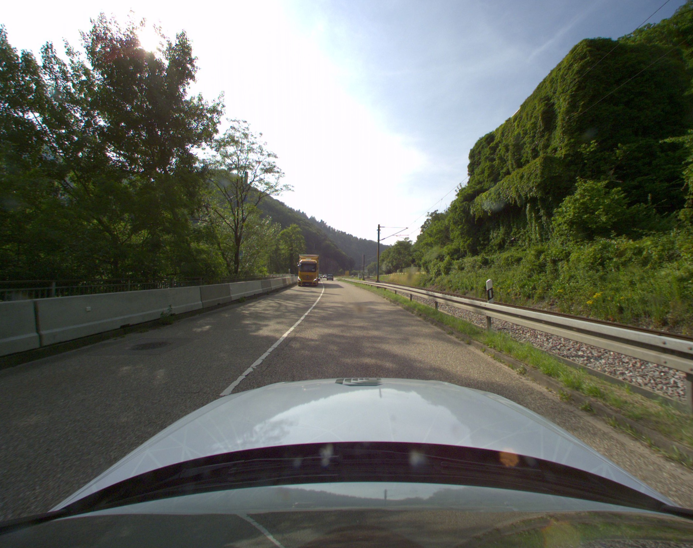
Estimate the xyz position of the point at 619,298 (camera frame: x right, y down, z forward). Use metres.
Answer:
(8.64, 0.77, 8.59)

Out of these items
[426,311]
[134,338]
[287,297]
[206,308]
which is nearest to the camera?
[134,338]

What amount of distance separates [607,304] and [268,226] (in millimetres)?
21440

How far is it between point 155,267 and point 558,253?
17981 millimetres

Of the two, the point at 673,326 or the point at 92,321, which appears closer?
the point at 92,321

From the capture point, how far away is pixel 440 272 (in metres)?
31.8

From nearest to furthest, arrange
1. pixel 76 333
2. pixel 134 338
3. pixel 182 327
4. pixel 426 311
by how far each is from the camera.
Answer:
pixel 76 333, pixel 134 338, pixel 182 327, pixel 426 311

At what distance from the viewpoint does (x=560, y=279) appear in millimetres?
12571

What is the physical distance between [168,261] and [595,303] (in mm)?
17356

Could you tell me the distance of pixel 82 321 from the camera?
646 cm

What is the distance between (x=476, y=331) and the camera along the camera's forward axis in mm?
6611

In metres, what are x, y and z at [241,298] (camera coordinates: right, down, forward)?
(-5.90, 1.36, 16.02)

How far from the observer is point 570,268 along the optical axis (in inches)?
506

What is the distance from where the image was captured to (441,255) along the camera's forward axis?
40.9 meters

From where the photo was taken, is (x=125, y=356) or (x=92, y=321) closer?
(x=125, y=356)

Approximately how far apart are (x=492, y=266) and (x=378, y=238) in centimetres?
1669

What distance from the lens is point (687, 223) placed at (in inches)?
390

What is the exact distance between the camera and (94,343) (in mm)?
6660

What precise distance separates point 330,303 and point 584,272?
11.3 meters

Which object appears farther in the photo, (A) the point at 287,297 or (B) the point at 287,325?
(A) the point at 287,297

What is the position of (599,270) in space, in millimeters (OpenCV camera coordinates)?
(10122, -141, 10894)

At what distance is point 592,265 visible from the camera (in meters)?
11.2

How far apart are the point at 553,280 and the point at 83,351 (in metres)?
17.2
